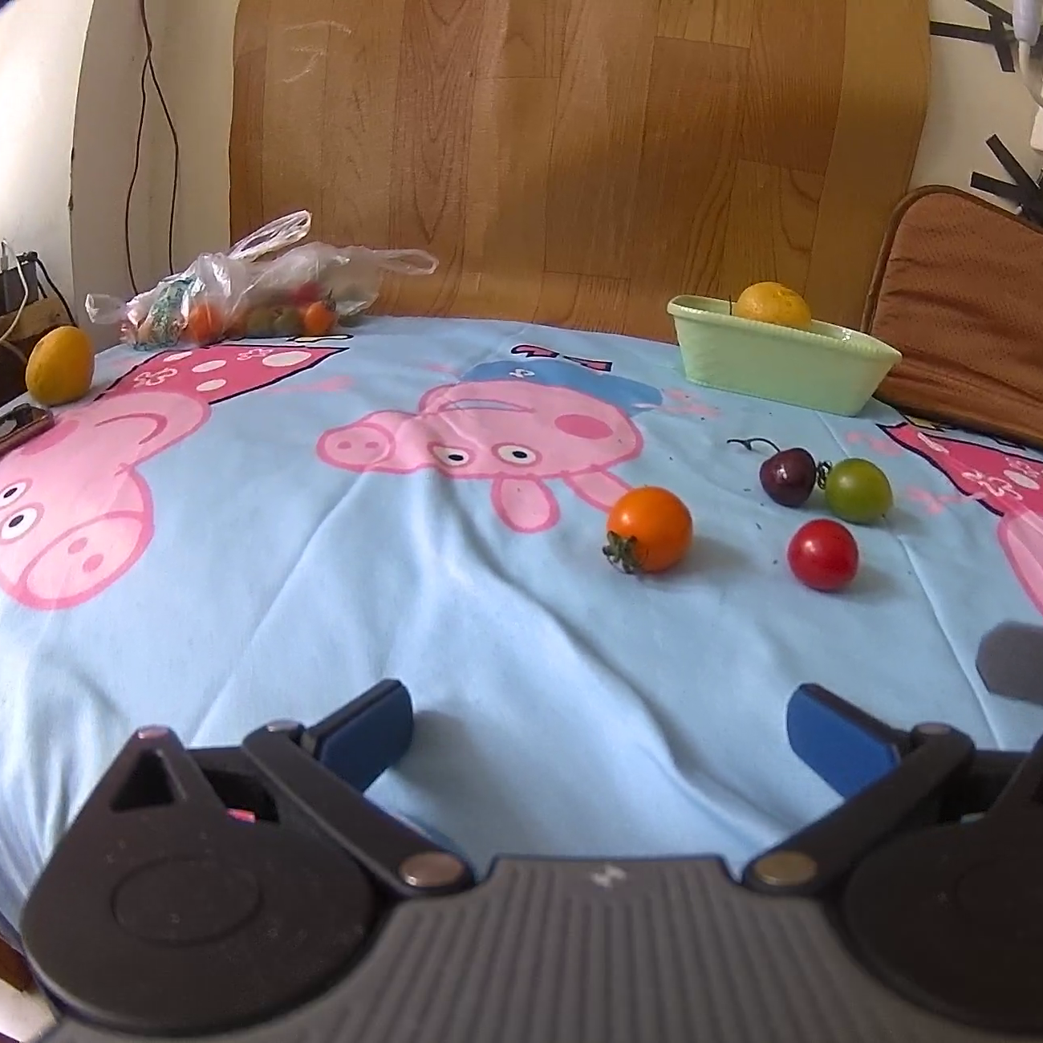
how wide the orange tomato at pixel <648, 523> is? 30 millimeters
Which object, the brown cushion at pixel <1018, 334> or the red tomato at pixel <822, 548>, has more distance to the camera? the brown cushion
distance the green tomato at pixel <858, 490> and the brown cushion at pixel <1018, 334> 482 millimeters
